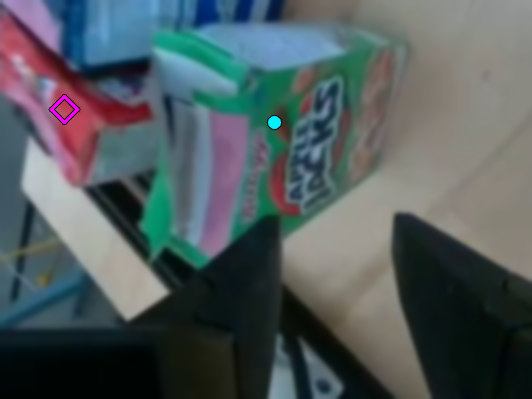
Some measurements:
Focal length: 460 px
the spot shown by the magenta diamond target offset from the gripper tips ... 0.10 m to the left, then 0.01 m up, then 0.08 m forward
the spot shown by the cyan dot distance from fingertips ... 0.05 m
